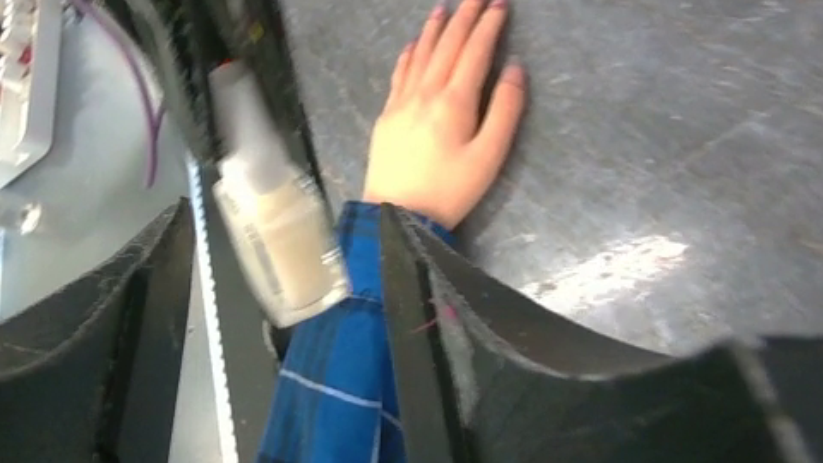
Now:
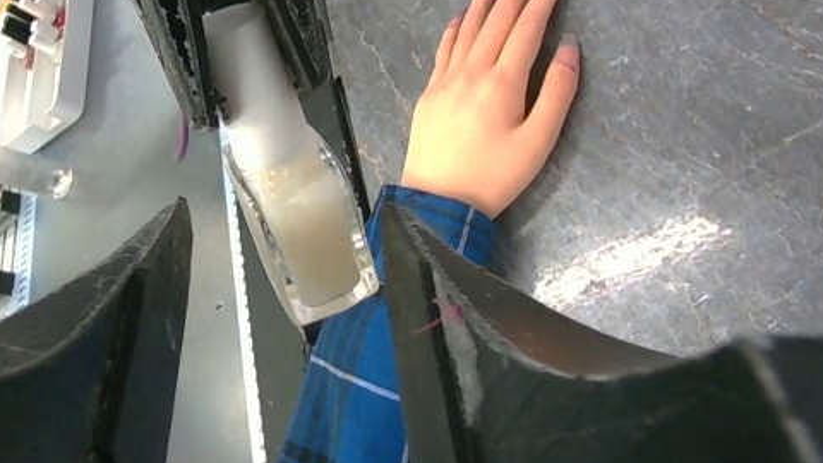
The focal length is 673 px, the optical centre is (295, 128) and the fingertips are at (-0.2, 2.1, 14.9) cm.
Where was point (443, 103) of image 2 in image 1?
[400, 123]
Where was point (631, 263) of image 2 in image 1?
[578, 264]
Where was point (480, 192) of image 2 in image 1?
[438, 205]
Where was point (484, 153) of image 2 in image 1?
[439, 168]
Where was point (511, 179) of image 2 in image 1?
[466, 191]
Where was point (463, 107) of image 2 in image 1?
[419, 125]
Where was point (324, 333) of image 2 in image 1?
[293, 347]
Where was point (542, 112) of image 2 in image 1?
[493, 128]
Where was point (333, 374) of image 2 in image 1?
[303, 385]
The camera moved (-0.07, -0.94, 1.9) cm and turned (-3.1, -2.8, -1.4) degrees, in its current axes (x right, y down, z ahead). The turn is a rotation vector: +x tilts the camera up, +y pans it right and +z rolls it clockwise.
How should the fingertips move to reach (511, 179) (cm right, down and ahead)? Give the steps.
In image 1: (466, 191)
Lens distortion: small
With the camera's turn undone = (466, 191) rotated by (3.1, 2.8, 1.4) degrees = (500, 160)
Disparity in y = 160 − 179 = -19 px
Pixels from centre = 160 − 128 = 32 px
Depth = (focal length × move down − pixels from centre × move ahead) / disparity = (673 × (-0.94) − 32 × 1.9) / (-19) = (-632.62 − 60.8) / (-19) = -693.42 / (-19) = 36.5 cm
Right of the camera = (x − centre x) × depth / focal length = (511 − 295) × 36.5 / 673 = 11.7 cm
Down from the camera = (y − centre y) × depth / focal length = (179 − 128) × 36.5 / 673 = 2.8 cm
From the fingertips = (right, down, depth) − fingertips = (11.7, 2.8, 36.5) − (-0.2, 2.1, 14.9) = (11.9, 0.7, 21.6) cm
Would the fingertips close on that exact spot? no
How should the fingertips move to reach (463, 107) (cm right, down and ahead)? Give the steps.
In image 1: (419, 125)
Lens distortion: small
With the camera's turn undone = (419, 125) rotated by (3.1, 2.8, 1.4) degrees = (454, 92)
Disparity in y = 92 − 107 = -15 px
Pixels from centre = 92 − 128 = -36 px
Depth = (focal length × move down − pixels from centre × move ahead) / disparity = (673 × (-0.94) − (-36) × 1.9) / (-15) = (-632.62 − (-68.4)) / (-15) = -564.22 / (-15) = 37.6 cm
Right of the camera = (x − centre x) × depth / focal length = (463 − 295) × 37.6 / 673 = 9.4 cm
Down from the camera = (y − centre y) × depth / focal length = (107 − 128) × 37.6 / 673 = -1.2 cm
From the fingertips = (right, down, depth) − fingertips = (9.4, -1.2, 37.6) − (-0.2, 2.1, 14.9) = (9.6, -3.3, 22.7) cm
Would the fingertips close on that exact spot? no
